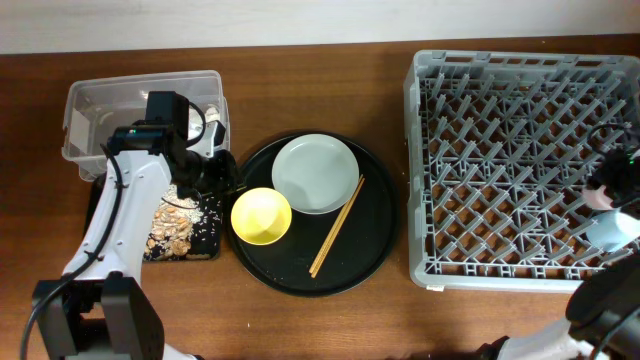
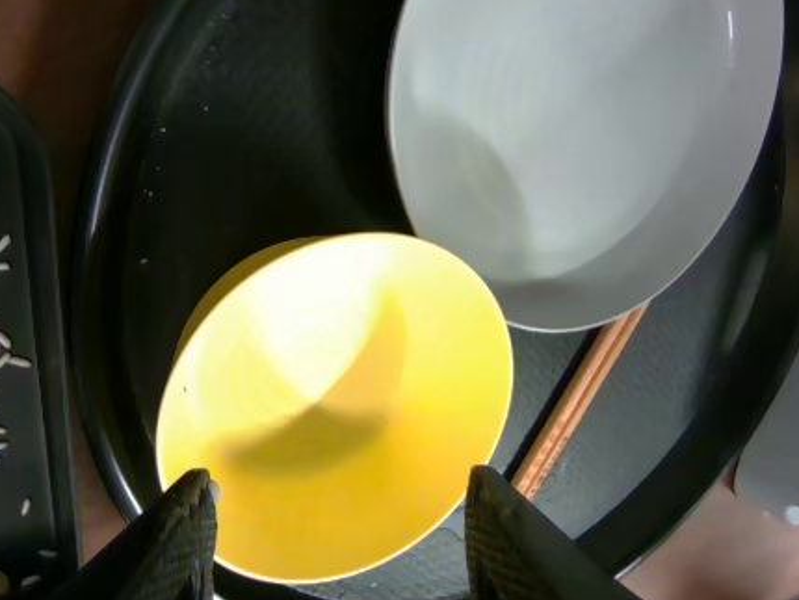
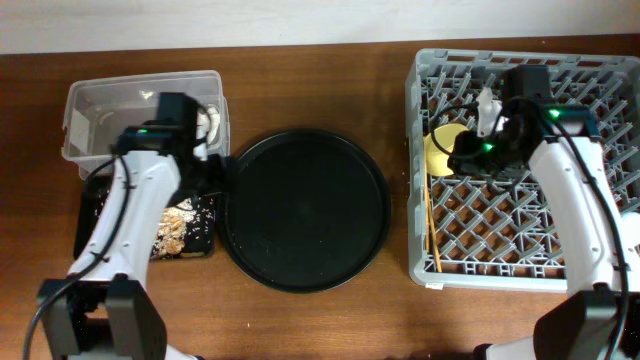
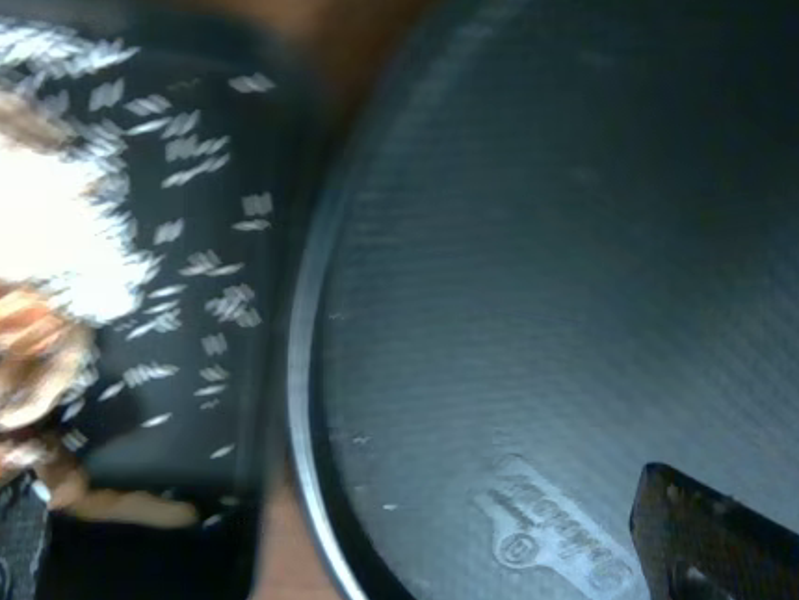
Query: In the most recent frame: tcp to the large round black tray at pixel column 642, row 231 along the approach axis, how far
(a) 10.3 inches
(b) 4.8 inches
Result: b
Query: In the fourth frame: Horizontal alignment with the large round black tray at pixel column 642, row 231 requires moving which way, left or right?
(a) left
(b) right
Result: b
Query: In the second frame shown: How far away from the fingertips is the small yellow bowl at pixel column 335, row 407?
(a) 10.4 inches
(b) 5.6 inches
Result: b
